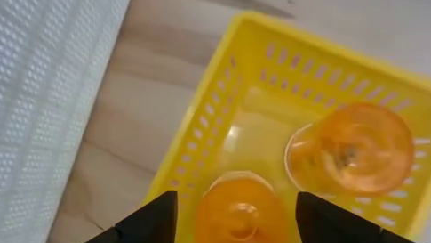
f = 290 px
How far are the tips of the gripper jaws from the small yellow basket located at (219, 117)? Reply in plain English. From the fingertips, the distance to the small yellow basket located at (219, 117) comes to 6.8 cm.
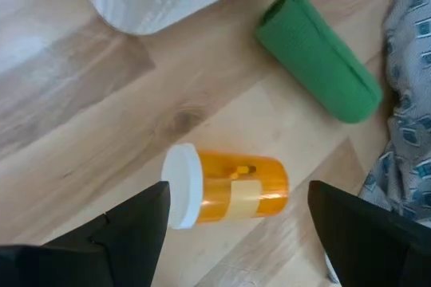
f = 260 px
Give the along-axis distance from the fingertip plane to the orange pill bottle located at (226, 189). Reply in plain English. Along where the gripper points, the separation between its tips and the orange pill bottle located at (226, 189) is 2.3 cm.
